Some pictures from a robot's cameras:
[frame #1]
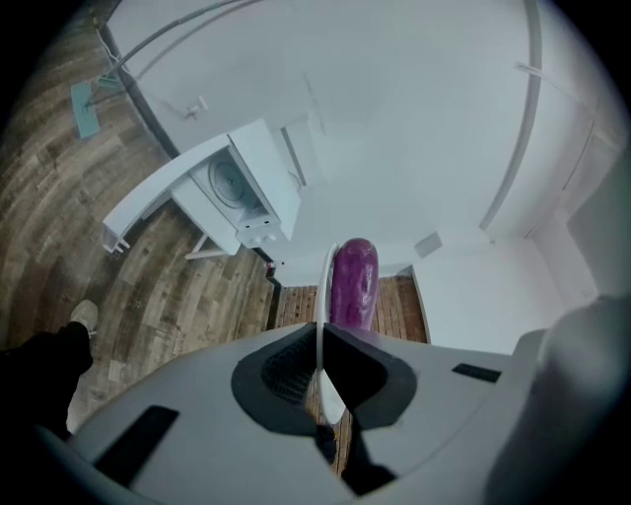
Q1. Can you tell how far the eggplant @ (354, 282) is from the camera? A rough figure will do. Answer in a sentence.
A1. The eggplant @ (354, 282) lies at roughly 0.12 m from the camera.

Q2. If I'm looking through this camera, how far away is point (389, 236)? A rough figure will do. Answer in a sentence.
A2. The camera is separated from point (389, 236) by 1.09 m.

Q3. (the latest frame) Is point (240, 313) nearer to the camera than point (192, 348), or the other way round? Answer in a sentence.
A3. Between point (192, 348) and point (240, 313), the one closer to the camera is point (192, 348).

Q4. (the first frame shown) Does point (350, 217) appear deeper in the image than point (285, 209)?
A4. Yes.

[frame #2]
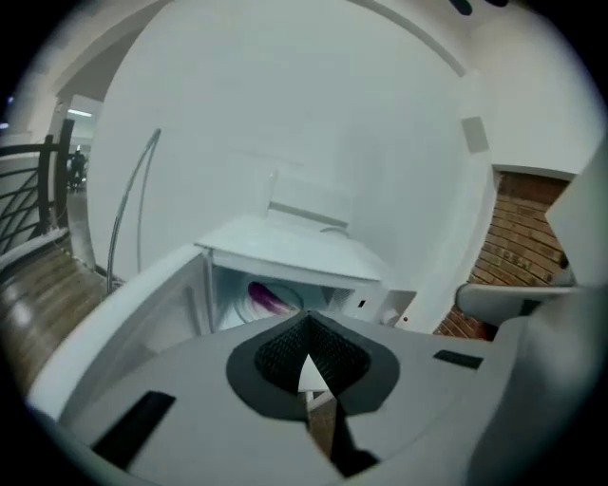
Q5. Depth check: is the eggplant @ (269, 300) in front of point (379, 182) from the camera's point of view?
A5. Yes.

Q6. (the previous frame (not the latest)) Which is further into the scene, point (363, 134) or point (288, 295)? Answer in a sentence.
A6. Between point (363, 134) and point (288, 295), the more distant from the lens is point (288, 295).

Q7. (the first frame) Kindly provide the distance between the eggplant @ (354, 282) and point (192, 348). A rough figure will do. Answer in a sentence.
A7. The eggplant @ (354, 282) and point (192, 348) sit about 1.08 m from each other.

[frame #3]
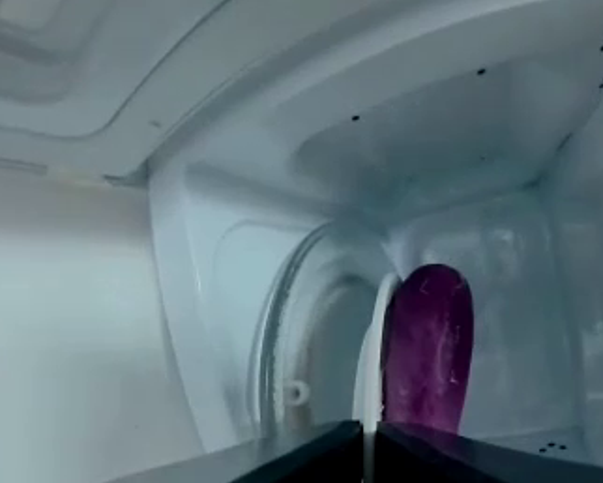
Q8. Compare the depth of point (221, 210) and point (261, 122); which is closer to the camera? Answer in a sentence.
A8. Between point (221, 210) and point (261, 122), the one more in the foreground is point (261, 122).

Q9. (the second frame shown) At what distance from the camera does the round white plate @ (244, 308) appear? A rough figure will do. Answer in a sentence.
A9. The range from the camera to the round white plate @ (244, 308) is 0.35 m.

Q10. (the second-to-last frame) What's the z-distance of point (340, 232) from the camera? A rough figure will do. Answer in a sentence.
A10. Point (340, 232) sits 0.53 m from the camera.

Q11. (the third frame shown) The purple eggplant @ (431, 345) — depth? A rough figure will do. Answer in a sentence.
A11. The purple eggplant @ (431, 345) is at a depth of 0.11 m.

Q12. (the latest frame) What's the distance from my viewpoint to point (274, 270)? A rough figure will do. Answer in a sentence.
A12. The depth at point (274, 270) is 0.14 m.

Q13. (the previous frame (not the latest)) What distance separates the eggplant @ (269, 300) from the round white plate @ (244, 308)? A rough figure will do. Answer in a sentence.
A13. The eggplant @ (269, 300) and the round white plate @ (244, 308) sit about 0.08 m from each other.

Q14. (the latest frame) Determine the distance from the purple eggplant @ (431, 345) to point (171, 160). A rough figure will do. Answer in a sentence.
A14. The Euclidean distance from the purple eggplant @ (431, 345) to point (171, 160) measures 0.14 m.

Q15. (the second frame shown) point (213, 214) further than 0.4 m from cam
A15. Yes.

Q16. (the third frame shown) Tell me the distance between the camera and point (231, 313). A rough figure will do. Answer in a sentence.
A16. From where the picture was taken, point (231, 313) is about 0.12 m away.

